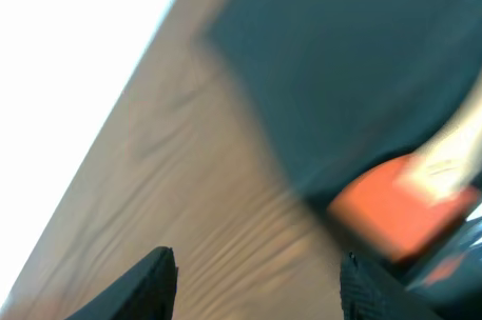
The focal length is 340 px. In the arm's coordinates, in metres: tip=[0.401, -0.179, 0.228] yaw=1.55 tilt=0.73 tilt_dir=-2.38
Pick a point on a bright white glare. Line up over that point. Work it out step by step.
Bright white glare: pixel (40, 23)
Spot straight below the gripper: (405, 195)
Error right in the image ≈ -0.359 m
Error up in the image ≈ 0.181 m
Image right, in the arm's axes = (cos(yaw), sin(yaw)) = (cos(1.55), sin(1.55)) = (0.021, 1.000)
Image up, in the arm's axes = (-sin(yaw), cos(yaw)) = (-1.000, 0.021)
Move = error right × image right + error up × image up = -0.359 × (0.021, 1.000) + 0.181 × (-1.000, 0.021) = (-0.189, -0.355) m
Target = tip + move = (0.401, -0.179) + (-0.189, -0.355) = (0.212, -0.534) m
Length of the move = √((-0.189)² + (-0.355)²) = 0.402 m
Lined up before the move (within 0.02 m)? 0.402 ≥ 0.02, so no
